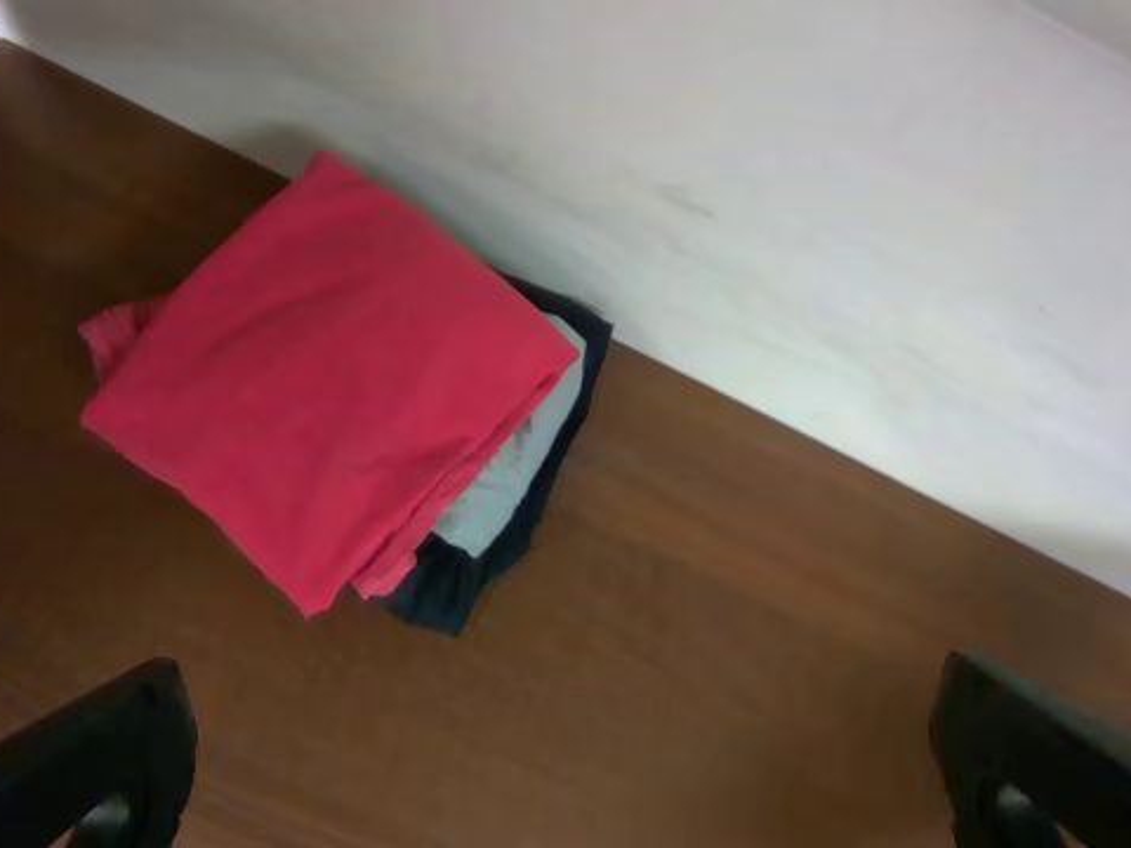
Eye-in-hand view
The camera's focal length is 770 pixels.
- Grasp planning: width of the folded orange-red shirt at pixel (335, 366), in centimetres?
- 20.1 centimetres
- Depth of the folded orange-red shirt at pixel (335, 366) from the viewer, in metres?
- 0.449 metres
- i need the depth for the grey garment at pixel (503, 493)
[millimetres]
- 480 millimetres
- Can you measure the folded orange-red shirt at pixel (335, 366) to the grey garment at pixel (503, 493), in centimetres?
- 12.7 centimetres
